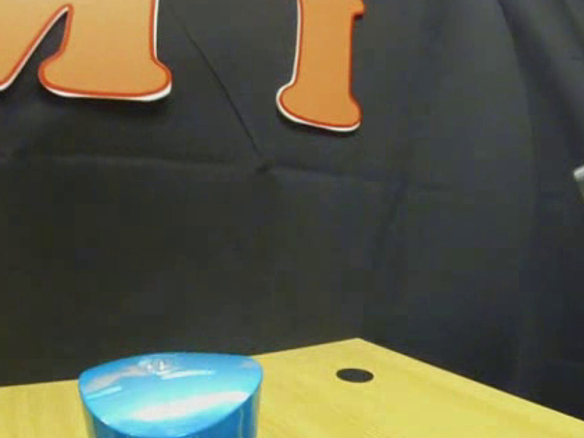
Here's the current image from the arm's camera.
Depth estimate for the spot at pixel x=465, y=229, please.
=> The camera is 0.77 m from the spot at pixel x=465, y=229.
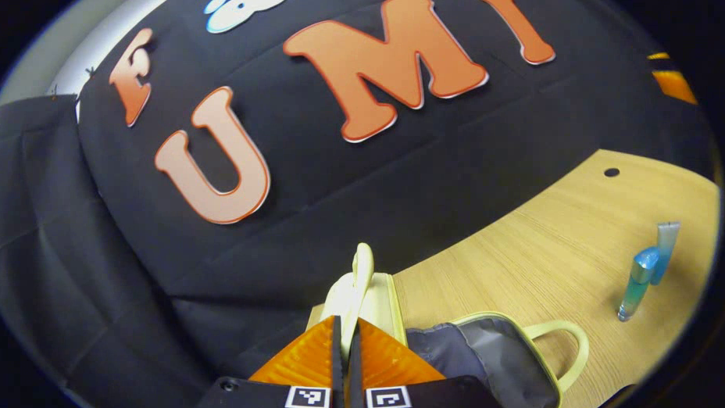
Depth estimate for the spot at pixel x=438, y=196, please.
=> The camera is 0.61 m from the spot at pixel x=438, y=196.
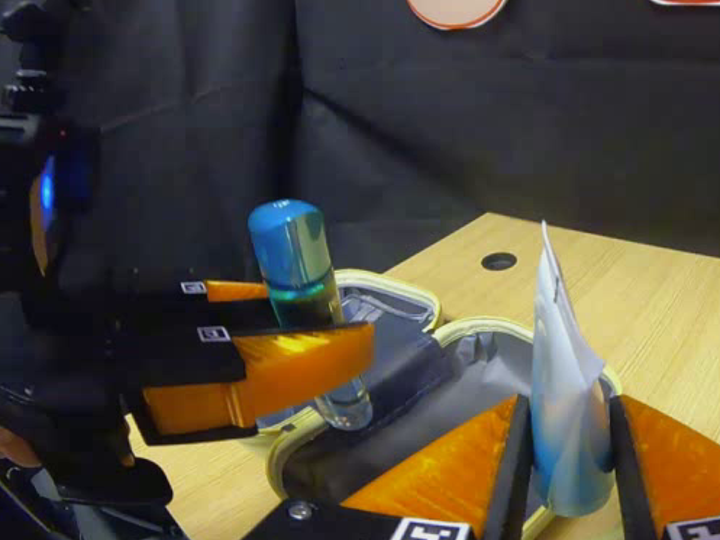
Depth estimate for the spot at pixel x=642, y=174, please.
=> The camera is 0.49 m from the spot at pixel x=642, y=174.
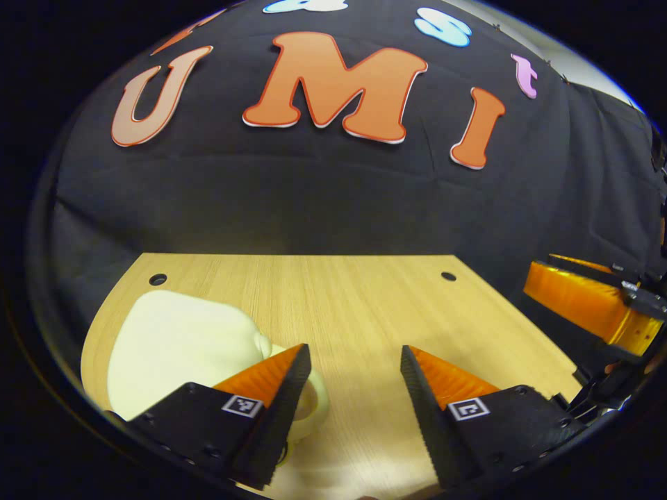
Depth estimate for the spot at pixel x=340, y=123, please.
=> The camera is 0.45 m from the spot at pixel x=340, y=123.
